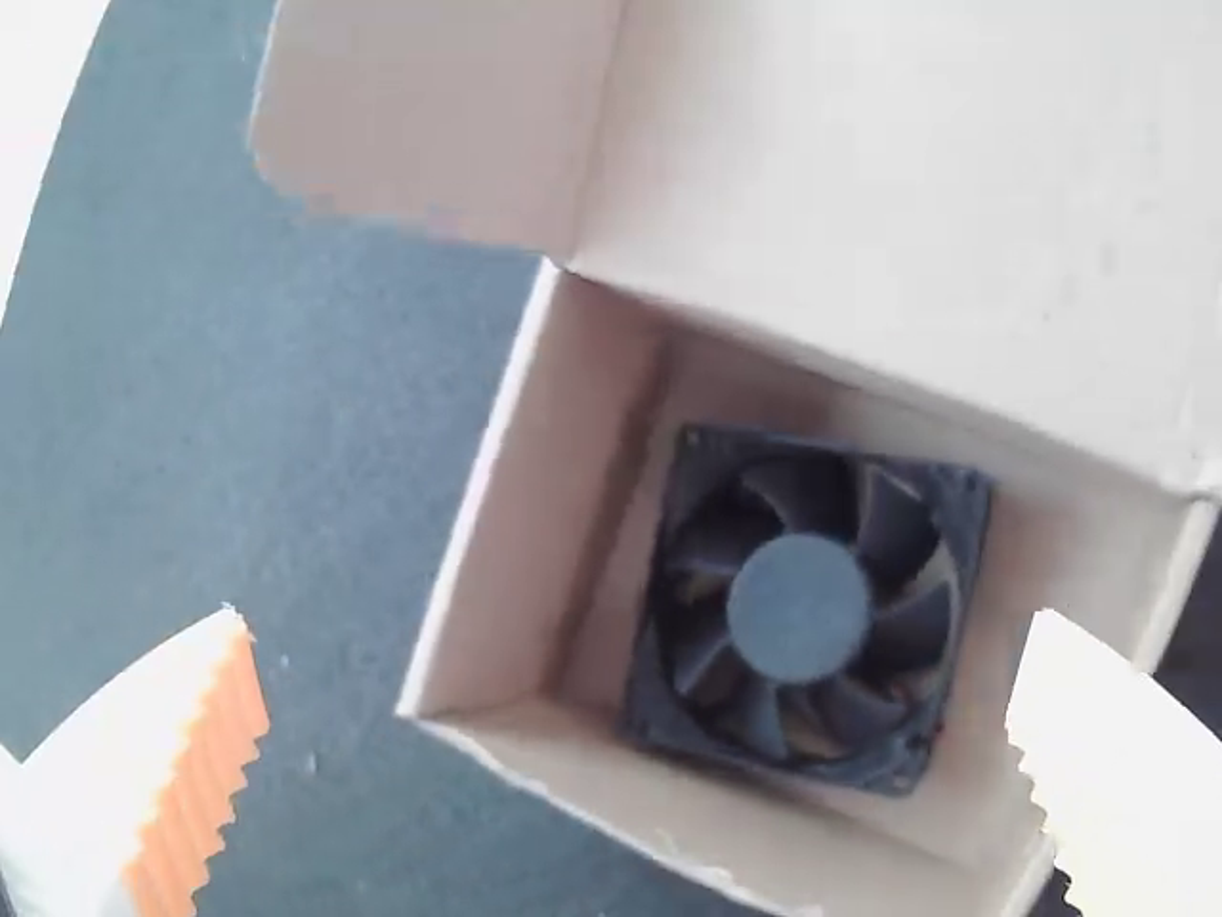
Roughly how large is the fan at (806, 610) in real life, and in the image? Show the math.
True size: about 9.1 cm
Endpoints: (778, 768), (836, 450)
Apparent size = sqrt((836 - 778)^2 + (768 - 450)^2) = 323 px
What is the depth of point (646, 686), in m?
0.302
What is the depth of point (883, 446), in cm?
31.5
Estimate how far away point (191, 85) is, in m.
0.454
